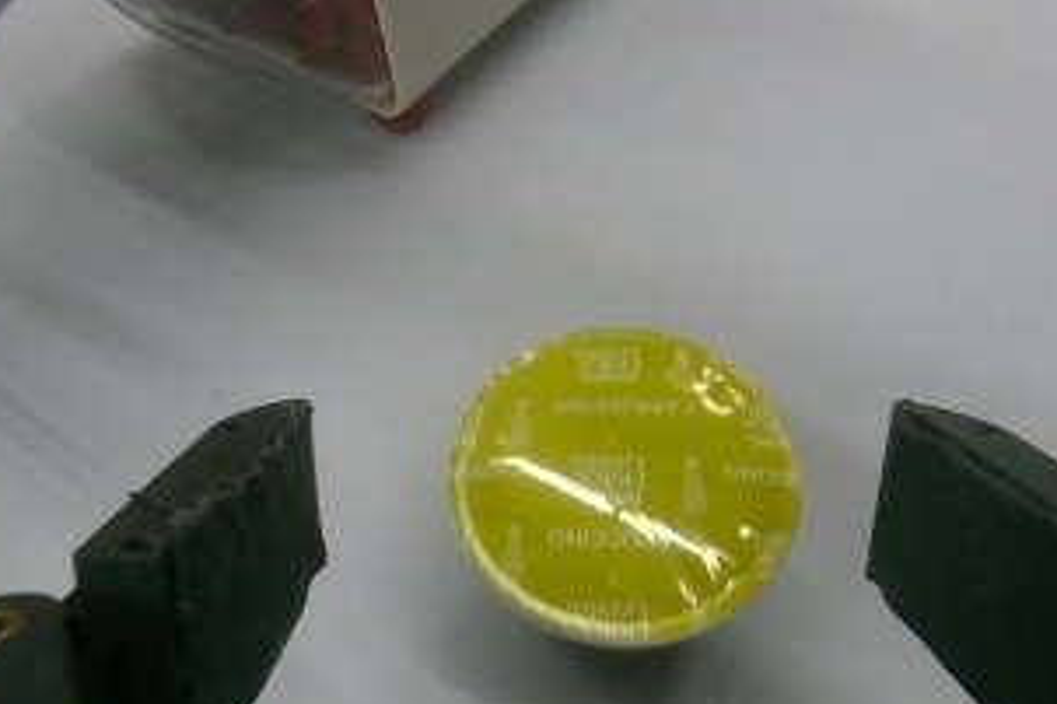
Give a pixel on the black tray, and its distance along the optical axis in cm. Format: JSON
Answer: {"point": null, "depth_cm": null}
